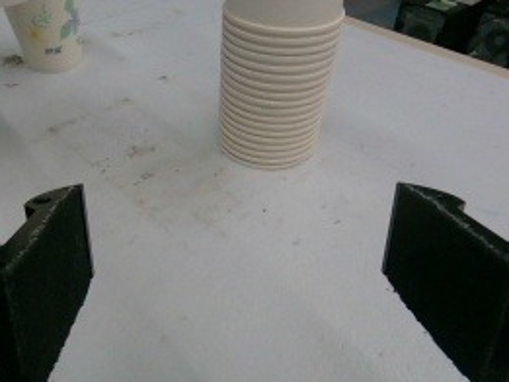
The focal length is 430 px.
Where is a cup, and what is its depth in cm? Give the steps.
Pixel: (30, 24)
Endpoints: (16, 38), (79, 33)
Size in pixels = √((79 − 16)² + (38 − 33)²) = 63 px
True size ≈ 5.5 cm
Depth = focal length × true size ÷ size in pixels = 430 × 5.5 ÷ 63 = 37.5 cm
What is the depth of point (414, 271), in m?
0.10
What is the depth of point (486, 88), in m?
0.38
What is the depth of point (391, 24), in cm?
160.9
